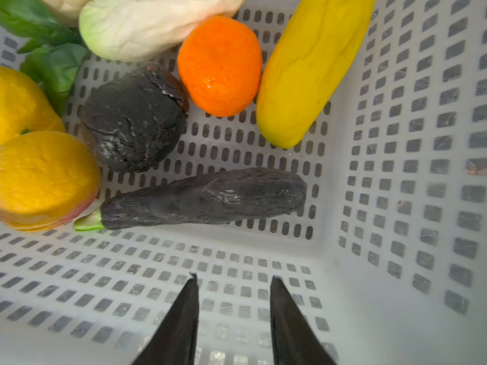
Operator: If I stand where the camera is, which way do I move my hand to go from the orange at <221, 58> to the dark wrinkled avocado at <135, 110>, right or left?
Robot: left
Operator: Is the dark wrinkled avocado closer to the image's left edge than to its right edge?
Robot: yes
